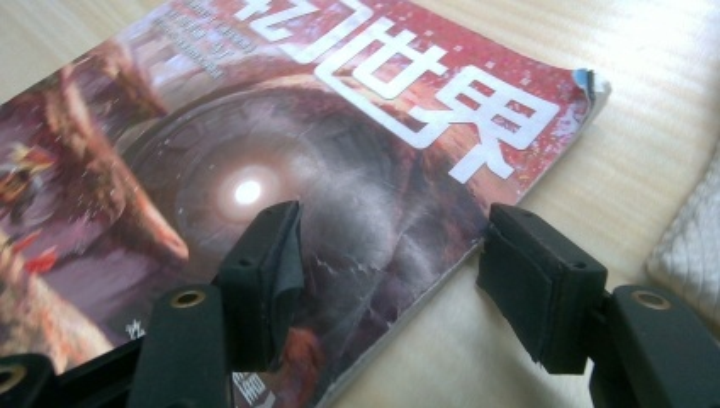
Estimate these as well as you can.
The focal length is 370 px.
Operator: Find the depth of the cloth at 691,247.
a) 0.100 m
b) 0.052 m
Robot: a
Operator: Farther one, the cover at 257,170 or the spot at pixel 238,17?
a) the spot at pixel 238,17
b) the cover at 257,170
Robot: a
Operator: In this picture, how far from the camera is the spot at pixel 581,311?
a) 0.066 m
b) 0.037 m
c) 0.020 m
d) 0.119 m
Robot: a
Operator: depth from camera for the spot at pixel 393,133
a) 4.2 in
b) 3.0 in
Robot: a
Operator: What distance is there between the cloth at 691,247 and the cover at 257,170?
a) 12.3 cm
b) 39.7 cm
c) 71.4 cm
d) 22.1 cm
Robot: a
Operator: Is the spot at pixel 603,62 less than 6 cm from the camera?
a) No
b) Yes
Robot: a
